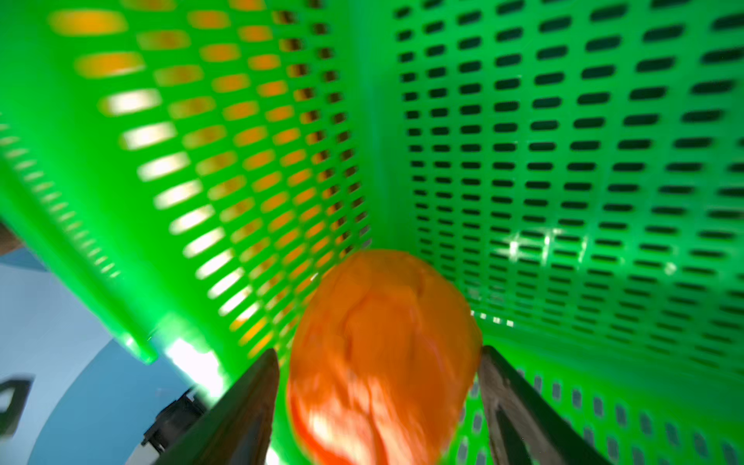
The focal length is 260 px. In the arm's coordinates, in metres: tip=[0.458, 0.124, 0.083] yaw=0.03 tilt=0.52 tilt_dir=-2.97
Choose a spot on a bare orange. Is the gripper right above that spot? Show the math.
Bare orange: at (382, 341)
Spot straight below the gripper: (373, 367)
Gap right in the picture ~ 0.001 m
Gap up in the picture ~ 0.010 m
Picture right, in the arm's axes = (cos(yaw), sin(yaw)) = (cos(0.03), sin(0.03)) = (1.000, 0.030)
Picture up, in the arm's axes = (-sin(yaw), cos(yaw)) = (-0.030, 1.000)
Move = gap right * picture right + gap up * picture up = 0.001 * (1.000, 0.030) + 0.010 * (-0.030, 1.000) = (0.001, 0.010) m
Target = tip + move = (0.458, 0.124) + (0.001, 0.010) = (0.459, 0.134) m
Length of the move = sqrt(0.001**2 + 0.010**2) = 0.010 m
Lined up (within 0.02 m)? 0.010 < 0.02, so yes
